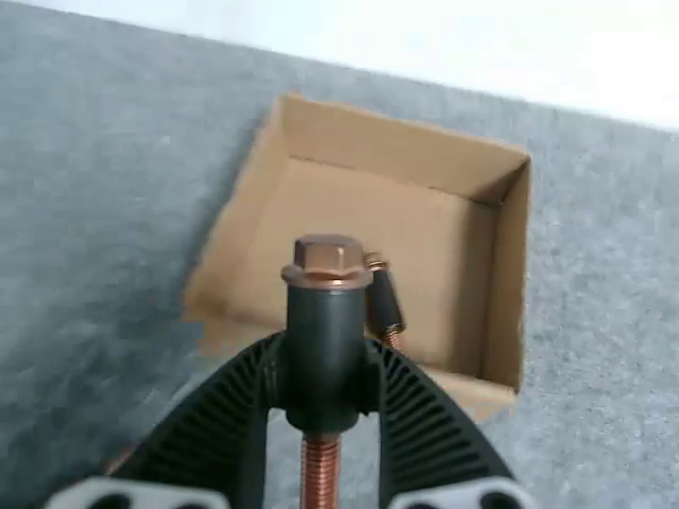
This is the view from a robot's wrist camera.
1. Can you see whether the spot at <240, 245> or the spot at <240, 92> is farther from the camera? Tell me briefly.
The spot at <240, 92> is deeper.
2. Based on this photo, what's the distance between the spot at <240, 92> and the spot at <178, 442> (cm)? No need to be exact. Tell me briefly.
Straight line: 32 cm.
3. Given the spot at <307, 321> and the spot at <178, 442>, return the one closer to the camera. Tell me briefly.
That's the spot at <178, 442>.
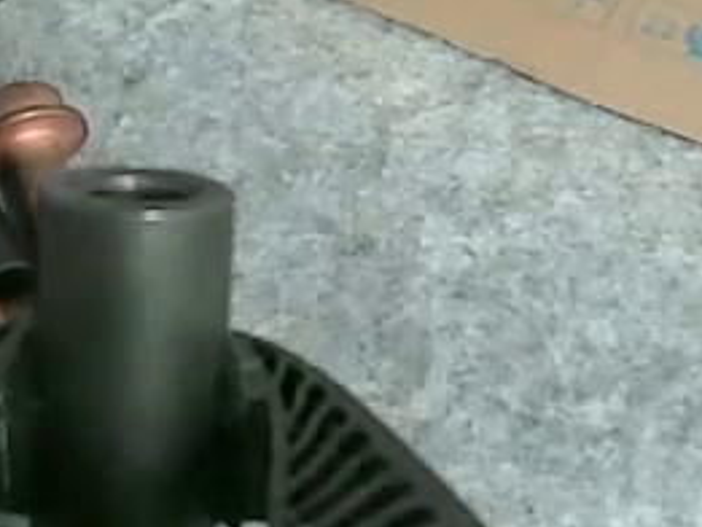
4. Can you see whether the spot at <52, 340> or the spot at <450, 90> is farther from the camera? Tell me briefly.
The spot at <450, 90> is deeper.
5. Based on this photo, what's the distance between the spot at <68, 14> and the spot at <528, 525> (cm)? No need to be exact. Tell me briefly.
Straight line: 12 cm.
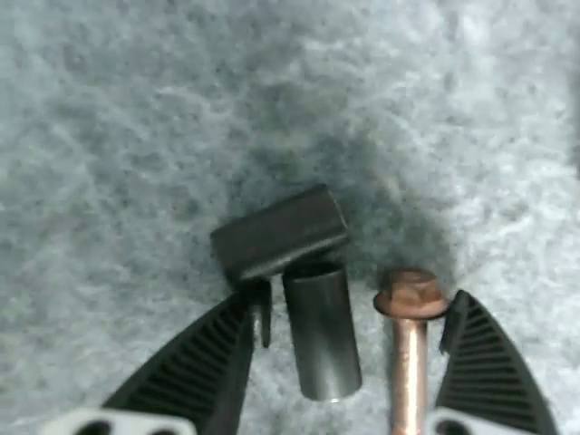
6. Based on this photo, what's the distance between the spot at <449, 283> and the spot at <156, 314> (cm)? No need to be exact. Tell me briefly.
Straight line: 9 cm.
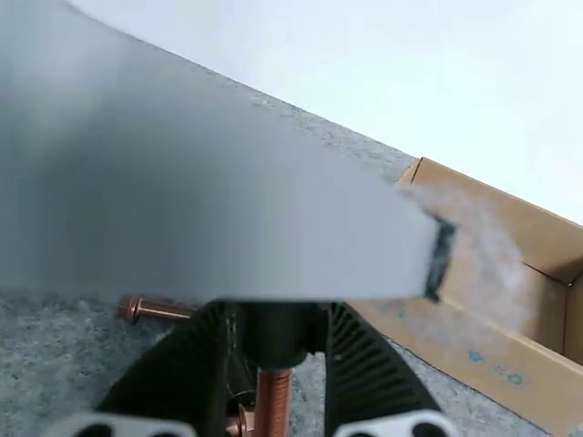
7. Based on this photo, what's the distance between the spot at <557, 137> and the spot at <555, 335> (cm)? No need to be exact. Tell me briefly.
Straight line: 20 cm.
